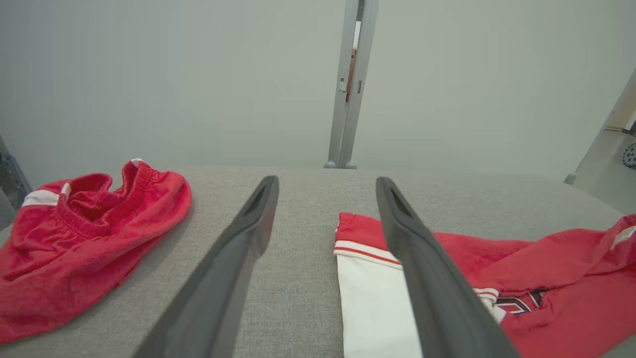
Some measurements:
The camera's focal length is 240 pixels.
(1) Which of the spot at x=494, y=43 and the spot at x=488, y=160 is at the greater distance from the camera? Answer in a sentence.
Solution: My answer is the spot at x=488, y=160.
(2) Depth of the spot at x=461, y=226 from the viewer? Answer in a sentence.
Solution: The camera is 13.7 inches from the spot at x=461, y=226.
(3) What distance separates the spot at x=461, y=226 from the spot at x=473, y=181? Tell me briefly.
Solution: Just about 7.7 inches.
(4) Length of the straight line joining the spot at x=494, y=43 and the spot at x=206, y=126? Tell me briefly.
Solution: Close to 34.0 inches.
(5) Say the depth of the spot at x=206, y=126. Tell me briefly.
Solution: About 27.7 inches.
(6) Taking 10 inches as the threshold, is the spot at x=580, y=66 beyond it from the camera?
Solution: yes
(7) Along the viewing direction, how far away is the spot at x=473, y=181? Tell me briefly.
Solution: 19.6 inches from the camera.
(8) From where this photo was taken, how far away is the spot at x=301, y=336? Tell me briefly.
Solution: Maybe 8.1 inches.
